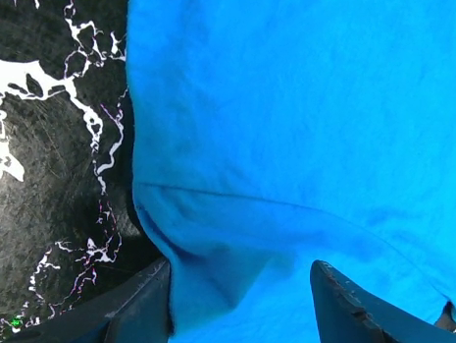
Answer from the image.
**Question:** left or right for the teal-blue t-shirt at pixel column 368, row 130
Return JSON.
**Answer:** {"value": "right"}

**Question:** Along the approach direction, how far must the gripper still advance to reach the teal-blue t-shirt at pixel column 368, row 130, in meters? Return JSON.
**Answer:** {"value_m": 0.078}

